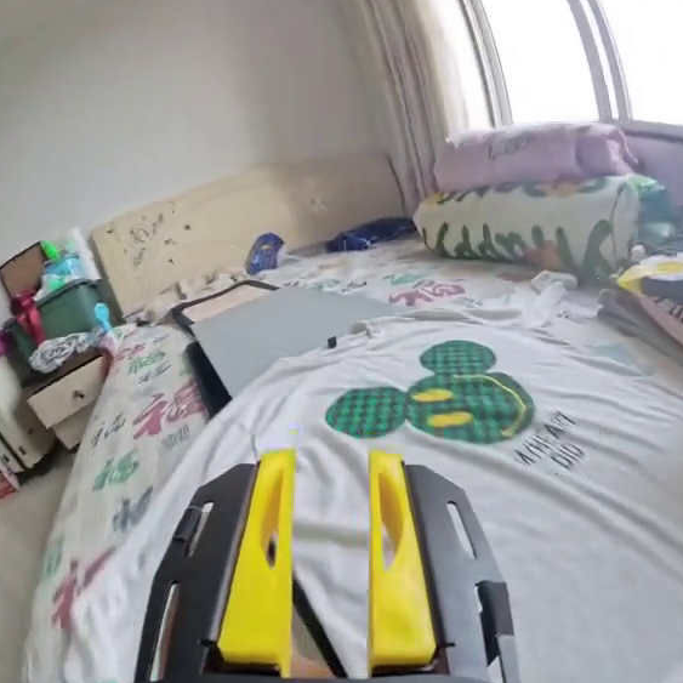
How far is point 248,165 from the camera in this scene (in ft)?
9.338

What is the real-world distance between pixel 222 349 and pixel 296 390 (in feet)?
1.901

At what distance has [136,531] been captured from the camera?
0.477 m

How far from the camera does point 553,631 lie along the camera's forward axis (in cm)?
21.6

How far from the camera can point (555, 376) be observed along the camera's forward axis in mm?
630

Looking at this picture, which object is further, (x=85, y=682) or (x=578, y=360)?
(x=578, y=360)

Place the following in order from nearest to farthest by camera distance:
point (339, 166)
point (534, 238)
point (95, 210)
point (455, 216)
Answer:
1. point (534, 238)
2. point (455, 216)
3. point (95, 210)
4. point (339, 166)

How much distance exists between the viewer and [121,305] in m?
2.471

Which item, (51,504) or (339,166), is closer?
(51,504)

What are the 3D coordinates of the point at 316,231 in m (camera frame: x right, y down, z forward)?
(-0.225, -1.025, 3.145)

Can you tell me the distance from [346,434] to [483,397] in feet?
0.885

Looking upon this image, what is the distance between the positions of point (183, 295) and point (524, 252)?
2.151m

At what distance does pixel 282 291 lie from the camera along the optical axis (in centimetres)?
192.2

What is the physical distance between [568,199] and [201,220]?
2570 mm

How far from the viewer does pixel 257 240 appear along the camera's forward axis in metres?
2.912

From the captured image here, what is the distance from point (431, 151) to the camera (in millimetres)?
2708

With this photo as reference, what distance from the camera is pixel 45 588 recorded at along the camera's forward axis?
36.7 centimetres

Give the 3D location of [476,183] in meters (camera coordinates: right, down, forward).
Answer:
(0.751, -0.945, 1.842)

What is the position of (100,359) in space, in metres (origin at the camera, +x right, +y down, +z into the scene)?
(-1.531, 0.019, 1.881)

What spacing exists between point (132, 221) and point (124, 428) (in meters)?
2.297

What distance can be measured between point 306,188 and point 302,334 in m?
2.390

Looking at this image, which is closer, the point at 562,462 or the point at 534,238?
the point at 562,462

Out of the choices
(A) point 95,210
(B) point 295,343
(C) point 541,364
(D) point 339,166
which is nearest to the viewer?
(C) point 541,364
